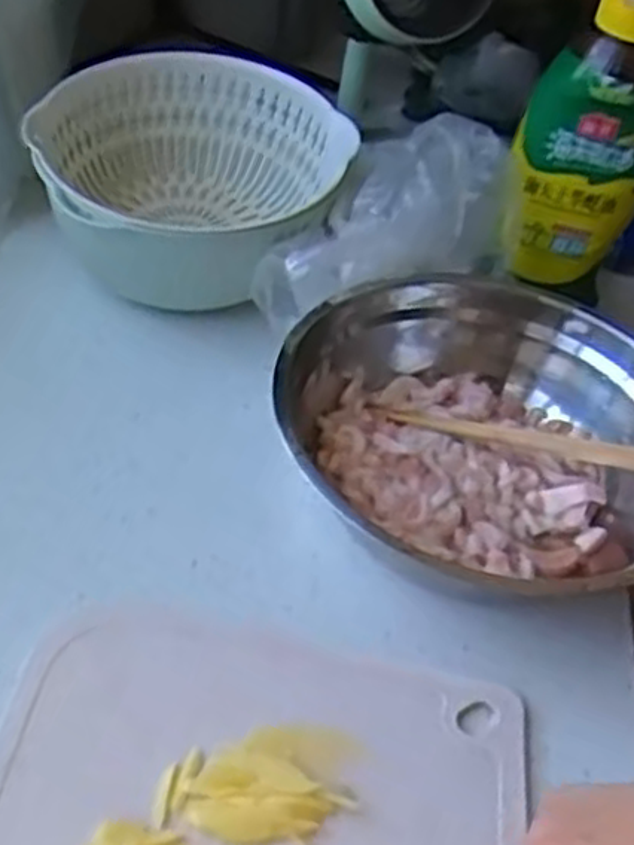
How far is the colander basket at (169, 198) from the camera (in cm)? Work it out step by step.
Edges: (22, 138), (361, 138)
Physical size: about 25.6 cm
Size in the image = 361 - 22 = 339 px
Focal length: about 930 px
Depth = focal length * physical size / size in the image = 930 * 25.6 / 339 = 70.2 cm
